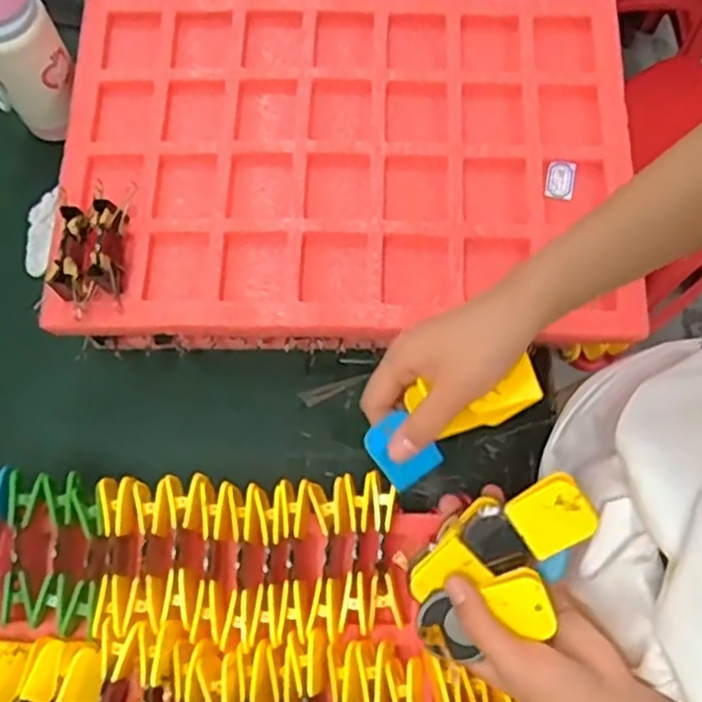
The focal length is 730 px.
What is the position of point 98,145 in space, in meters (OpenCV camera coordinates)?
(-0.230, -0.186, 0.655)

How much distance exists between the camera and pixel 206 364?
0.70m

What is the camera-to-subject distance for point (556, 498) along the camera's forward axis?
42.2 centimetres

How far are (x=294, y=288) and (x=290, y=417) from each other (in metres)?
0.13

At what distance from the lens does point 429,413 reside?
0.43 meters

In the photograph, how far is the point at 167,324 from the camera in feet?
1.95

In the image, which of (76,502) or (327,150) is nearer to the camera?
(76,502)

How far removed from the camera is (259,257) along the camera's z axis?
625 mm

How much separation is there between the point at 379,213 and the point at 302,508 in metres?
0.26

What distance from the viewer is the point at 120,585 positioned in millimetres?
519

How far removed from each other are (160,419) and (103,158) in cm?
24.8

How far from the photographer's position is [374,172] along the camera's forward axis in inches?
25.26

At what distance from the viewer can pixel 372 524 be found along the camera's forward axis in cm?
52.5

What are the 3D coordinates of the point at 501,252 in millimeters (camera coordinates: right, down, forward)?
(125, -82, 613)

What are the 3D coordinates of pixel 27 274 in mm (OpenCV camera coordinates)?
(-327, -77, 725)

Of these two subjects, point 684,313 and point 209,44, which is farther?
point 684,313

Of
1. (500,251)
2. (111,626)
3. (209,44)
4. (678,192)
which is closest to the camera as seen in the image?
(678,192)

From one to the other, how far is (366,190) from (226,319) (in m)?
0.17

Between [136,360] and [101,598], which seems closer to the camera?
[101,598]

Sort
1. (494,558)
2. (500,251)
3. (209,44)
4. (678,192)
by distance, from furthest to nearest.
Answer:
(209,44) > (500,251) > (494,558) > (678,192)

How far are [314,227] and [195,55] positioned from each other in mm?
216

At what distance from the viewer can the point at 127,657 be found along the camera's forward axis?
1.661 feet

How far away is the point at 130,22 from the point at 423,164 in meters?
0.32
